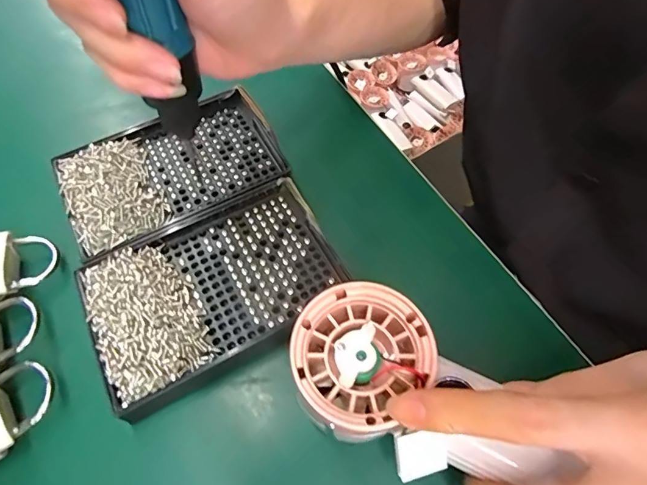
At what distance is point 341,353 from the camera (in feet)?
0.66

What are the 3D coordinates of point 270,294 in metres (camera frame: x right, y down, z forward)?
(-0.030, 0.029, 0.249)

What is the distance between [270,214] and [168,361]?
10.4 cm

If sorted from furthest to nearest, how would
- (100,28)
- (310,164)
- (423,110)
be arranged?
(423,110) > (310,164) > (100,28)

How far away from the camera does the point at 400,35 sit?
0.997 feet

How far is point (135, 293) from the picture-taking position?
0.774 feet

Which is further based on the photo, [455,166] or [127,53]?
[455,166]

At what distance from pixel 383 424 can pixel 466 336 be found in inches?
4.61

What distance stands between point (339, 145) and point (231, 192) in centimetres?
10.9

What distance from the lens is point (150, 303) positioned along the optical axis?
0.772 ft

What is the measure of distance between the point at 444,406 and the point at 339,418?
0.04 meters

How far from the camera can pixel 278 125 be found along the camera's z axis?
347 mm

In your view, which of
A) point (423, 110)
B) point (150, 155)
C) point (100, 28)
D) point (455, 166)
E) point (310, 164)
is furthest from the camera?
point (423, 110)

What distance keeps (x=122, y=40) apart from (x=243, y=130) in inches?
5.55

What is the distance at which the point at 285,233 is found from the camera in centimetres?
26.7

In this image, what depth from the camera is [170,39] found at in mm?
180

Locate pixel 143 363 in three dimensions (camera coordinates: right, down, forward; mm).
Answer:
(-89, 60, 218)

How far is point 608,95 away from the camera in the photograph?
0.21m

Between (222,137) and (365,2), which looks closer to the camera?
(365,2)

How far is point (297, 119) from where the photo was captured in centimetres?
35.0

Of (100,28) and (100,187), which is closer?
(100,28)

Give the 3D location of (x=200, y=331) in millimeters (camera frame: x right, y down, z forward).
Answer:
(-66, 47, 234)

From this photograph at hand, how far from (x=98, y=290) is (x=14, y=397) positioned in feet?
0.23
